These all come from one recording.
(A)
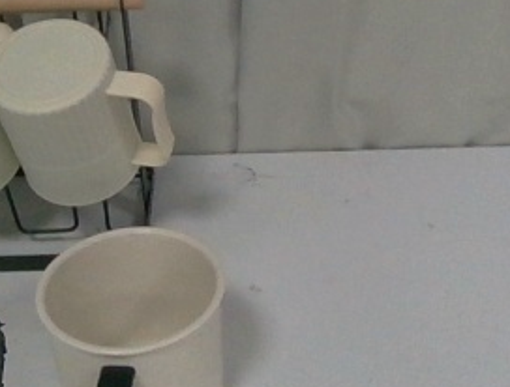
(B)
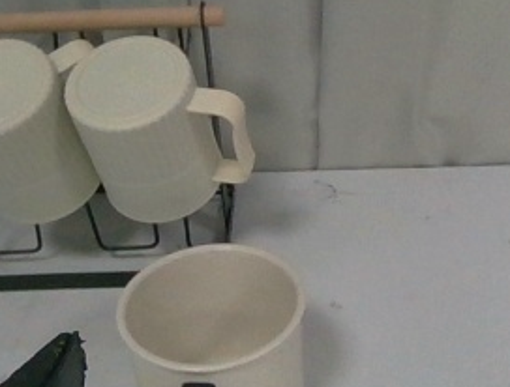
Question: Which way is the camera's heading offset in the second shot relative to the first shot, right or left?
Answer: left

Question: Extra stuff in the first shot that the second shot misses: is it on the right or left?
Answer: right

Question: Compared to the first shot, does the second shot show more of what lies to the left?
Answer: yes

